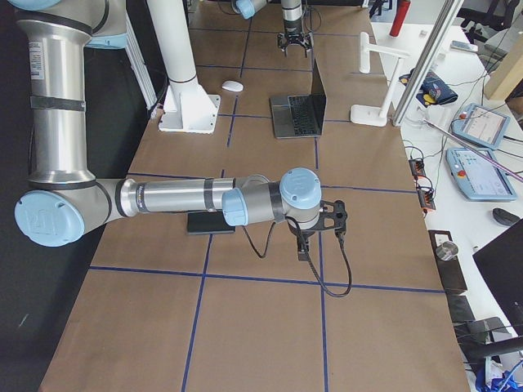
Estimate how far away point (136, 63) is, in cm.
125.2
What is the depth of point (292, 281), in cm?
100.8
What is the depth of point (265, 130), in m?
1.424
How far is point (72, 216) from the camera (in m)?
0.565
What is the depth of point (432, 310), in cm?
95.6
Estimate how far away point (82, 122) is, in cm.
59.3
